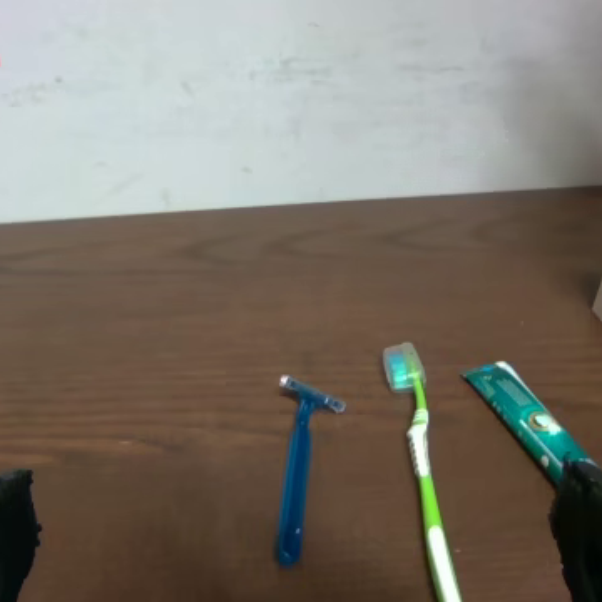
<question>In a sideways sweep starting at the far right edge of the camera view, does the gripper line up with the teal toothpaste tube after or before its current spot?</question>
<answer>before</answer>
<question>In an unaltered print of this photo, which half, left or right, should you tell a friend to check for the teal toothpaste tube?</question>
<answer>right</answer>
